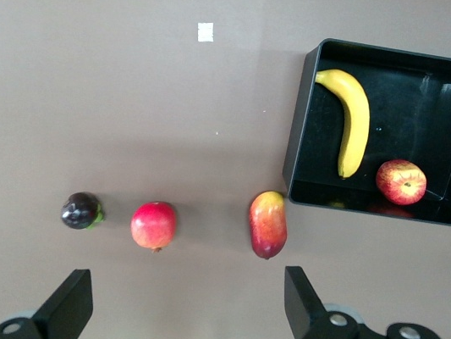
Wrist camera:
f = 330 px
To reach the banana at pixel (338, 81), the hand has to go right.
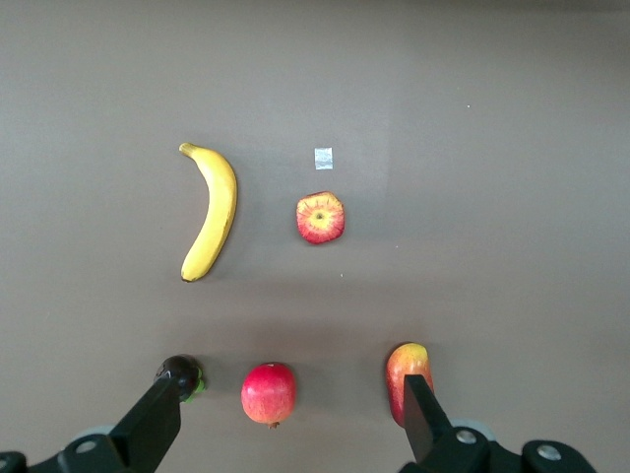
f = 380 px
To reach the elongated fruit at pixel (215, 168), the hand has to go left.
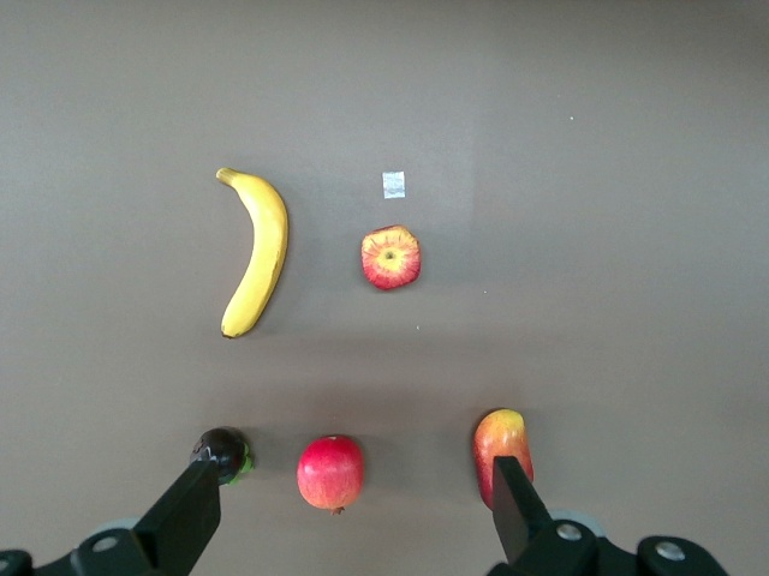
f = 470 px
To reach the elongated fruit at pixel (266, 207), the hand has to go left.
